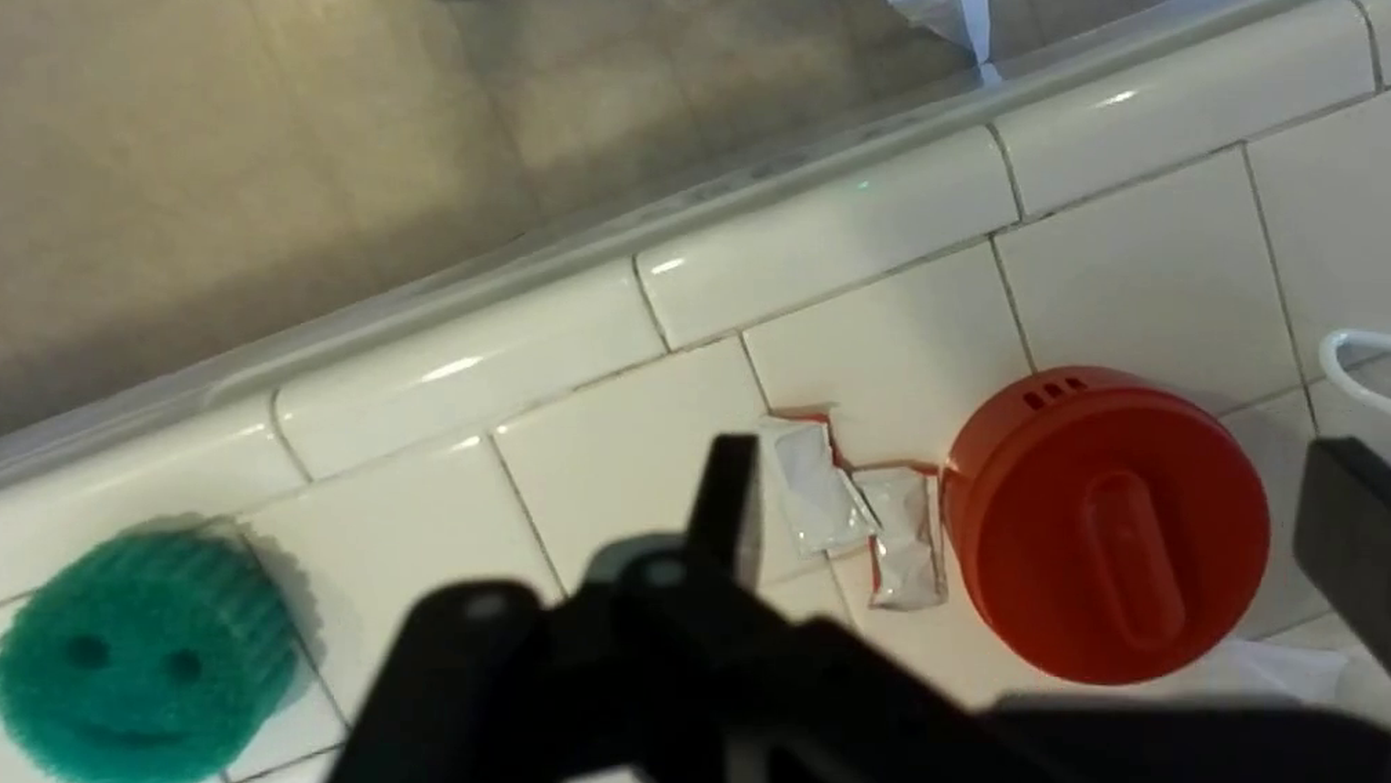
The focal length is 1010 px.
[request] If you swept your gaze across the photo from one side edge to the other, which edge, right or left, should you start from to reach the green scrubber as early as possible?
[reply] left
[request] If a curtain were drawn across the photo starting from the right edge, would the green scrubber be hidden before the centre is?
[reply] no
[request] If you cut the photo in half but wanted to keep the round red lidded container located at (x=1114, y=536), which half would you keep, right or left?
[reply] right
